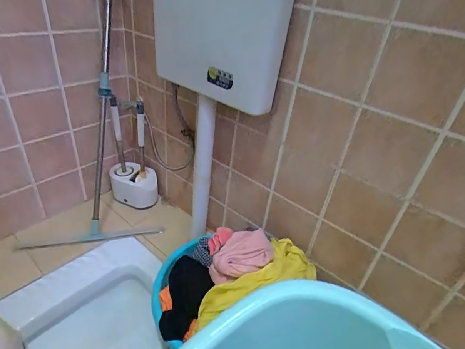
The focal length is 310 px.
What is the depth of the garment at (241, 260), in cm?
71.1
